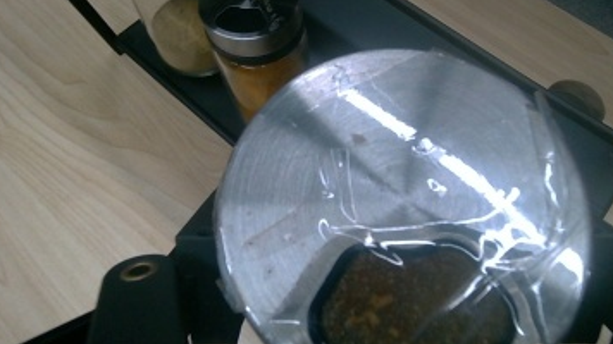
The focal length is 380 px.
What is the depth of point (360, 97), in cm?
8.0
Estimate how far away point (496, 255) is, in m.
0.068
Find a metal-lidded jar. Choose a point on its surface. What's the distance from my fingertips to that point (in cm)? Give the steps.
Where the fingertips would meet: at (371, 194), depth ≈ 11.2 cm
Metal-lidded jar: at (250, 9), depth ≈ 21.7 cm
Forward = object depth - fingertip depth = 21.7 - 11.2 = 10.5 cm
Right of the fingertips ≈ -6.2 cm
Down from the fingertips ≈ -10.0 cm
Total distance = sqrt(forward^2 + right^2 + down^2) = sqrt(10.5^2 + (-6.2)^2 + (-10.0)^2) = 15.8 cm
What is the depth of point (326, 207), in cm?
7.4
